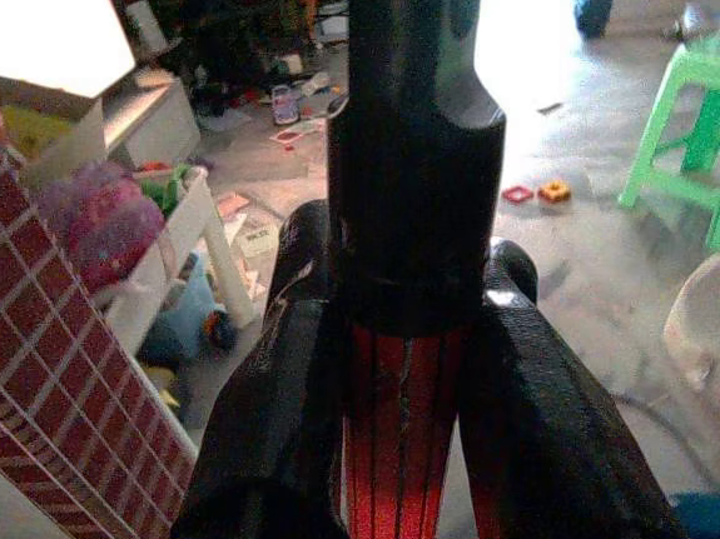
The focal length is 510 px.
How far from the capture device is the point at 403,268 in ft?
0.218

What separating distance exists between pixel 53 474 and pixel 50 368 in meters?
0.106

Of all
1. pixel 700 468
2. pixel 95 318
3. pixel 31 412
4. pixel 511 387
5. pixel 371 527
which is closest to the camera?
pixel 511 387

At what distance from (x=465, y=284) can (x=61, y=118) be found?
1096 millimetres

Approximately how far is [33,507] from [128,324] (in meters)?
0.269

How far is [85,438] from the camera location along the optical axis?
581 mm

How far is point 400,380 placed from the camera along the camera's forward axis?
7.6cm

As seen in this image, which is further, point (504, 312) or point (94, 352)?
point (94, 352)

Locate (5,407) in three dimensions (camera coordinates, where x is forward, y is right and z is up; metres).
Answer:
(0.472, -0.325, -0.126)

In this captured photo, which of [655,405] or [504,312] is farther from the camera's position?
[655,405]

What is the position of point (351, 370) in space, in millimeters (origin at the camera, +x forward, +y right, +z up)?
(79, -1, -16)

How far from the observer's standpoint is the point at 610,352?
1.040m

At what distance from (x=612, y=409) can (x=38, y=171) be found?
959mm

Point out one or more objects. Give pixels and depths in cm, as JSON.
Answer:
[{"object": "red broom", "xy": [400, 420], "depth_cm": 8.1}]

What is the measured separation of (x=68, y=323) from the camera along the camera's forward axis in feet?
1.870

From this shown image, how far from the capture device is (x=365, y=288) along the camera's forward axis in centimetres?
7.2

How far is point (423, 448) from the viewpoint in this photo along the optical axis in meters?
0.091

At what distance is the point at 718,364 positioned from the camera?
35.26 inches
